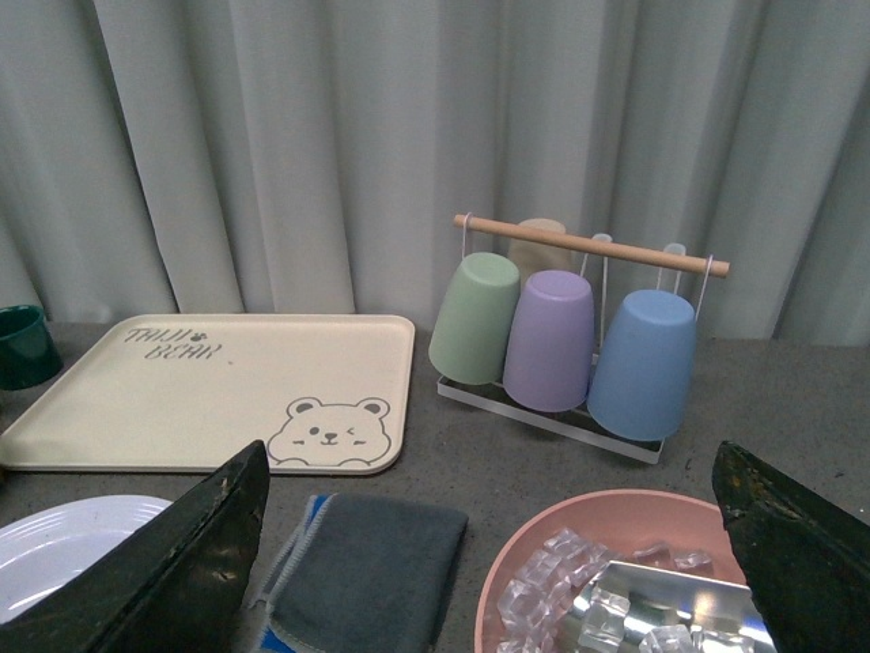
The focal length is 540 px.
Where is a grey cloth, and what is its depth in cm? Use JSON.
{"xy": [374, 558], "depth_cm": 38.3}
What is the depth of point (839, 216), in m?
0.604
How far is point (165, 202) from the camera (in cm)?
59.9
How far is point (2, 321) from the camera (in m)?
0.603
